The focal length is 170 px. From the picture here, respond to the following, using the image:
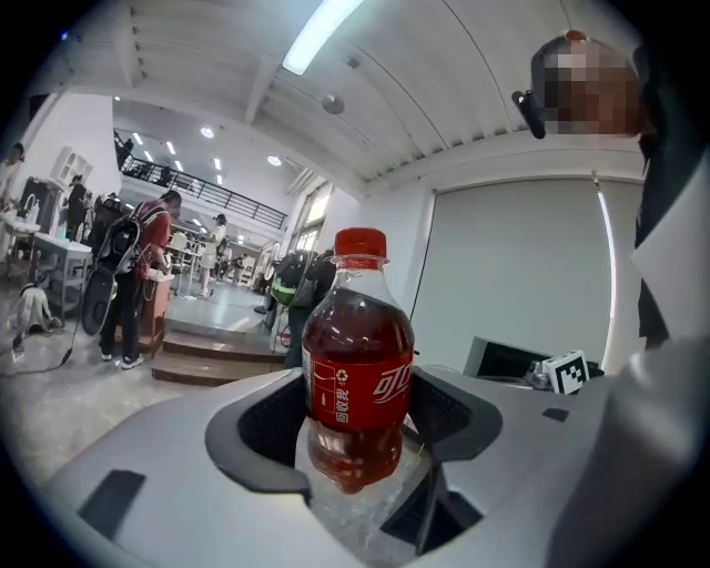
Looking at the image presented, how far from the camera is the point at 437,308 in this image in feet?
4.992

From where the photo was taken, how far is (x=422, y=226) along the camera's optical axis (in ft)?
5.545

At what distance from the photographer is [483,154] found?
1121mm

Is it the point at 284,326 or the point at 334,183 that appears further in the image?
the point at 334,183

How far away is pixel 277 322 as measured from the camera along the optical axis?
6.218 ft

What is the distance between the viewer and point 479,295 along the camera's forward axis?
4.094 feet

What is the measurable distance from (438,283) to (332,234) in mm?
2141

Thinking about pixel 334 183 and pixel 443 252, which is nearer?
pixel 443 252

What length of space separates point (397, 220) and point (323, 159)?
4.357ft

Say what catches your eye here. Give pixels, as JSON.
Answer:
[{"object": "drink bottle", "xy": [358, 361]}]

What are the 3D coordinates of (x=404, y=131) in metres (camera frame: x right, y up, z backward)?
(0.526, 1.626, -1.375)

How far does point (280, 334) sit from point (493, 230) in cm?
247.8

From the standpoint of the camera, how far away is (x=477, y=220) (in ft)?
4.448

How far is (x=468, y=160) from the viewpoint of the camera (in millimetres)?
1257

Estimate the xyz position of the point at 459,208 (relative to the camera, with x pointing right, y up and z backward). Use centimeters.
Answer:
(111.1, 80.9, -151.7)

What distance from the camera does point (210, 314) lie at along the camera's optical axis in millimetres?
1876

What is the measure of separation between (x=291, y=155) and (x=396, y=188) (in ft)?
4.819

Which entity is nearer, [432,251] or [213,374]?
[213,374]
